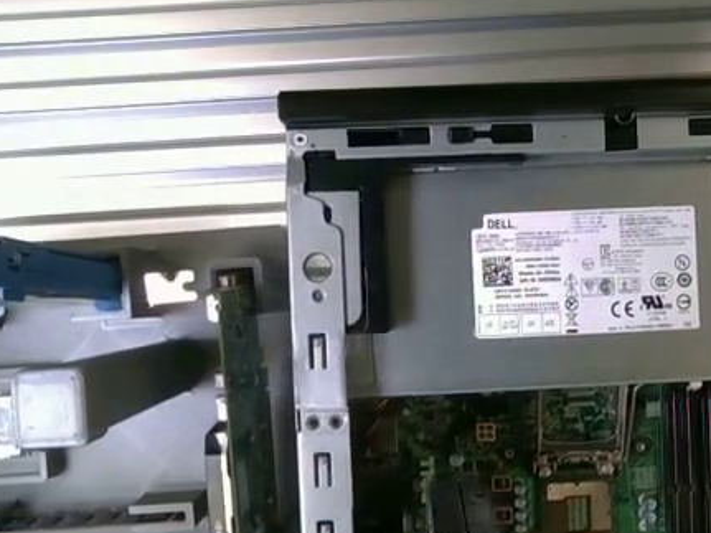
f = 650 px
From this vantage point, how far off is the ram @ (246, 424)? 321 mm
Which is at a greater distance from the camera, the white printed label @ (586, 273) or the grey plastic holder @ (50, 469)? The grey plastic holder
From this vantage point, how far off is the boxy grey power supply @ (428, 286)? 221 mm
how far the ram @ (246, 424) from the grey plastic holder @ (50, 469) 135 mm
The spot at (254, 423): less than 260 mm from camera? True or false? False
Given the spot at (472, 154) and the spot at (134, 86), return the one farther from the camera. The spot at (134, 86)
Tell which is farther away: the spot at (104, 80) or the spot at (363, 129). The spot at (104, 80)
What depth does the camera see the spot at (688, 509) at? 342 mm
